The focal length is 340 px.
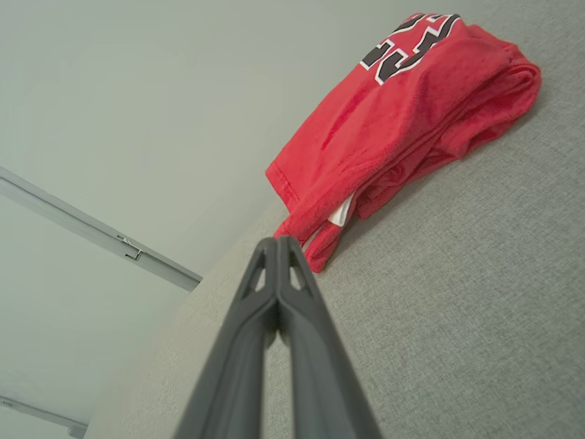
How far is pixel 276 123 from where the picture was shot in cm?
69.4

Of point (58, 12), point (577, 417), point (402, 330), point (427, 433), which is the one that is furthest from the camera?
point (58, 12)

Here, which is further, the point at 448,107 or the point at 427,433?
the point at 448,107

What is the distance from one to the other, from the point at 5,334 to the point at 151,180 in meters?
0.686

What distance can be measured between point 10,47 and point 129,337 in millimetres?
782

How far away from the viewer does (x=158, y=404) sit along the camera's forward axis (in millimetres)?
429

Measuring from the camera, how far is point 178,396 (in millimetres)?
384

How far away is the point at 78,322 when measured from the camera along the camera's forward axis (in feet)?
3.004

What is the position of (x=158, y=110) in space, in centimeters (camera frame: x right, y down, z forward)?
(-26.6, -21.9, 65.8)

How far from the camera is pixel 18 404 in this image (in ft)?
3.556

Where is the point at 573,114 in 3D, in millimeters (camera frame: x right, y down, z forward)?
(152, -57, 189)

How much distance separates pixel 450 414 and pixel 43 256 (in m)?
0.934

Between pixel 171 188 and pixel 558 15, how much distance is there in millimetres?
689

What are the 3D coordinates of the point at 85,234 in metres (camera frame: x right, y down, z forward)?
(-0.497, 0.036, 0.782)

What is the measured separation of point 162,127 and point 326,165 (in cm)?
51.6

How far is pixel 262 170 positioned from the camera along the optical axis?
0.745 metres

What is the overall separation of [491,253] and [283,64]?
1.827 feet

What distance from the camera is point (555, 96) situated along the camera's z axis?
0.203 m

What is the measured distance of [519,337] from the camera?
0.525 ft

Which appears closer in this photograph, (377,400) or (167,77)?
(377,400)

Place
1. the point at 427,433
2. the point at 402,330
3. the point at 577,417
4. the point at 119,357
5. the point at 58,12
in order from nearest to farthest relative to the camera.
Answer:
the point at 577,417
the point at 427,433
the point at 402,330
the point at 58,12
the point at 119,357

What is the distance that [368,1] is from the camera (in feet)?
1.933

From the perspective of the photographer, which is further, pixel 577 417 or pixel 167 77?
pixel 167 77
